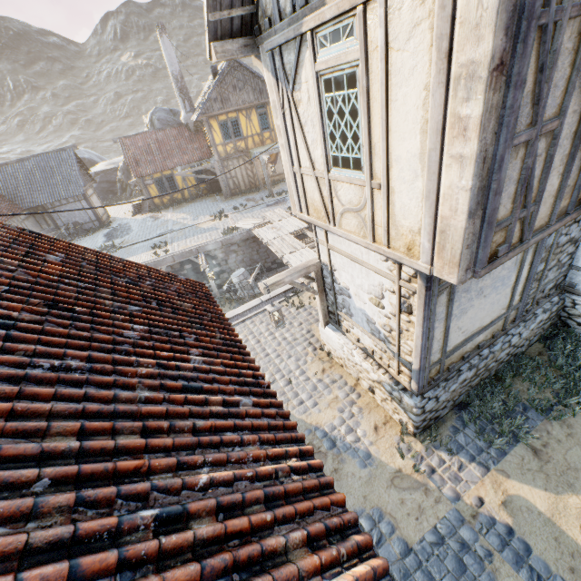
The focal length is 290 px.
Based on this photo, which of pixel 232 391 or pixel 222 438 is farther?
pixel 232 391

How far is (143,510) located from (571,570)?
19.7ft

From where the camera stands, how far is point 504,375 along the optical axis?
21.1 ft

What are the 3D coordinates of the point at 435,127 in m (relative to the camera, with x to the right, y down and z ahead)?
(1.43, -1.61, 2.88)

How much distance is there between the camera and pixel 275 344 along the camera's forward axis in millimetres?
9039

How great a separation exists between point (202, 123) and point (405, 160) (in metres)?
22.5

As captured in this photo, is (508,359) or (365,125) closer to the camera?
(365,125)

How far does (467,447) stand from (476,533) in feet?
4.59

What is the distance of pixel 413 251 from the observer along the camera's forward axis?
3887 millimetres

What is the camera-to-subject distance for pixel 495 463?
17.6ft

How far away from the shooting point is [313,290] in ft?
23.3

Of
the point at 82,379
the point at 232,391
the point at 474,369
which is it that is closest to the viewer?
the point at 82,379

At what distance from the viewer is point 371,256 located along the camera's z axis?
5.06 meters

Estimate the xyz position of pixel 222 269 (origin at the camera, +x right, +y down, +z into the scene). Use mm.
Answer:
(-4136, -1305, 17766)

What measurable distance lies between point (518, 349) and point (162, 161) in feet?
86.8

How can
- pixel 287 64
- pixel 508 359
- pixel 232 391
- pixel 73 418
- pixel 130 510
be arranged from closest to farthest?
pixel 130 510 → pixel 73 418 → pixel 232 391 → pixel 287 64 → pixel 508 359

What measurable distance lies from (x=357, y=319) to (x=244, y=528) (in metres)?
4.90

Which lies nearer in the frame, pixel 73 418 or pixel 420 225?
pixel 73 418

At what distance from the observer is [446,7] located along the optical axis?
93.4 inches

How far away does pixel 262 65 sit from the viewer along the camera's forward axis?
17.2 feet

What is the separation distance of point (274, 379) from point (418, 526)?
14.2 ft

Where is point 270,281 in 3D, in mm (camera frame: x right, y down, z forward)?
(-426, -188, 6344)

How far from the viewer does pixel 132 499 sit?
194 cm
